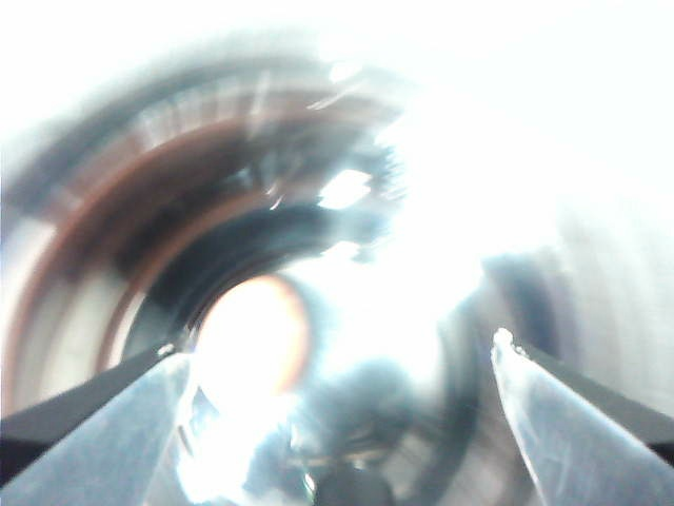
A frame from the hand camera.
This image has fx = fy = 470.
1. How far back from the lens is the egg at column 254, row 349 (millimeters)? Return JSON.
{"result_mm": 256}
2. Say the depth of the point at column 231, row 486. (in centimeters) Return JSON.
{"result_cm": 23.7}
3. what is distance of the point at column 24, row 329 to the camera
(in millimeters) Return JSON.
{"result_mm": 186}
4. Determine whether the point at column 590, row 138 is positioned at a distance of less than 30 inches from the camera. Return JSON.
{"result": true}
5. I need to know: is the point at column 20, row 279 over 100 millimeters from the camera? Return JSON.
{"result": true}
